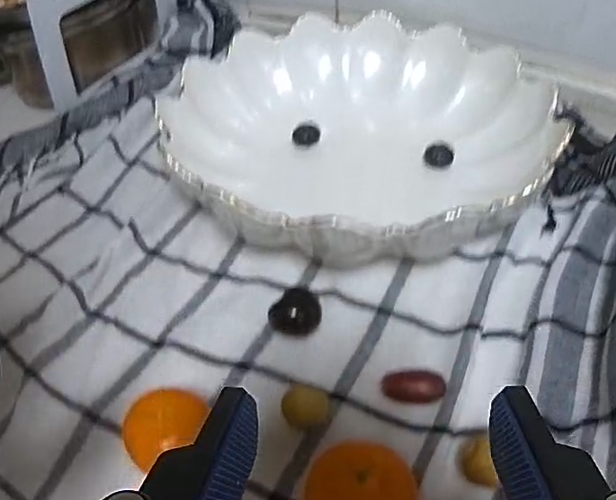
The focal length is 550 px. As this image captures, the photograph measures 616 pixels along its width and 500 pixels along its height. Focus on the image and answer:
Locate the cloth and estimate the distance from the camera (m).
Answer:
(76, 260), 0.360 m

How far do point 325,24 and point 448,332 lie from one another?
11.87 inches

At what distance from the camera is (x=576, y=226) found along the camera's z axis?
0.33 meters

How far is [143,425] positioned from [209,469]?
159 mm

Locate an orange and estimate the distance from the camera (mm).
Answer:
(361, 491), 204 mm

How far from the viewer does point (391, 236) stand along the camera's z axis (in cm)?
27.6

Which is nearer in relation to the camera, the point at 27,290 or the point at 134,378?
the point at 134,378

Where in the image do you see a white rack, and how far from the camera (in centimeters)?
[41, 14], 40.6 centimeters

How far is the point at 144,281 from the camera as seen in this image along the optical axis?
34.2cm

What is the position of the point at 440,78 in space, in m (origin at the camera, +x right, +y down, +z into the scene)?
(0.110, -0.146, 0.446)

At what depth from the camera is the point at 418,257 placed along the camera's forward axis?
34.1cm

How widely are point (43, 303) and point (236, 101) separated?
21.5cm

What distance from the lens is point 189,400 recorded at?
243 mm

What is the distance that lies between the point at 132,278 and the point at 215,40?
0.30m

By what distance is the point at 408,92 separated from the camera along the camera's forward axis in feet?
1.49

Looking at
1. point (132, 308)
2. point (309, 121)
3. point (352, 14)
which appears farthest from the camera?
point (352, 14)

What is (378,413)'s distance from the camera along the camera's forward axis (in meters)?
0.27

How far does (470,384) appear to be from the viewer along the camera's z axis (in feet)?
0.88

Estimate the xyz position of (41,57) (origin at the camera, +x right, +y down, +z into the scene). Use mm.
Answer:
(-240, -168, 431)

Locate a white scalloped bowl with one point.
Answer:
(365, 133)

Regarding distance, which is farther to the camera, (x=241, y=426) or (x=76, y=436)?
(x=76, y=436)
